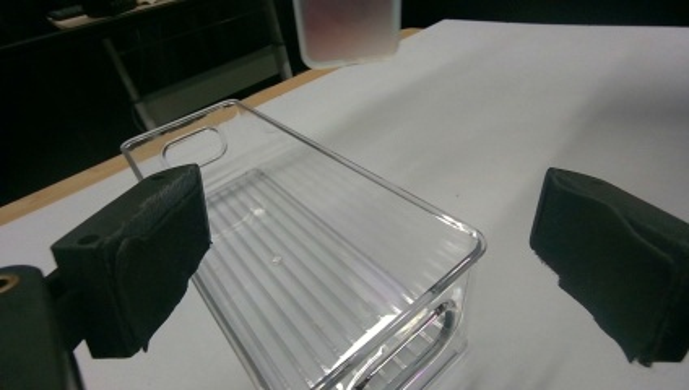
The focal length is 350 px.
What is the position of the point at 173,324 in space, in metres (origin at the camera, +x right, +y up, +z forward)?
(-0.107, -0.080, 0.218)

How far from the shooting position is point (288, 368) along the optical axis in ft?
0.608

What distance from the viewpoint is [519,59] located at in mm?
493

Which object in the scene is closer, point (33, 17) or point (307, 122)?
point (307, 122)

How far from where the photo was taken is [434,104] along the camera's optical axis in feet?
1.355

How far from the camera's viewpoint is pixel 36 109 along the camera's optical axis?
1302mm

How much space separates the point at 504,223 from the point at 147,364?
0.242 meters

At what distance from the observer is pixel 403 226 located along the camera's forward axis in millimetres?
258

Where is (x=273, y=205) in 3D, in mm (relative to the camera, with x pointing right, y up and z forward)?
(-60, -9, 300)

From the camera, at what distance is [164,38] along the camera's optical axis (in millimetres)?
1567

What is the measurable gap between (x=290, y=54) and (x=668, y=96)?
1.755 metres

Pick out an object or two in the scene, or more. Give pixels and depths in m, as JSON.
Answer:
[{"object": "tray", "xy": [325, 268], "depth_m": 0.236}]

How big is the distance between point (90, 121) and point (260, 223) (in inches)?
59.98

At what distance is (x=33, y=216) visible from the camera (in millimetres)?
347

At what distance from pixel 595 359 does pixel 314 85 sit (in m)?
0.462

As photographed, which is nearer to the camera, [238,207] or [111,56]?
[238,207]

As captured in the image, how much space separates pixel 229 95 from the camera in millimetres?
1842

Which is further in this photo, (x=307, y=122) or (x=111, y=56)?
(x=111, y=56)
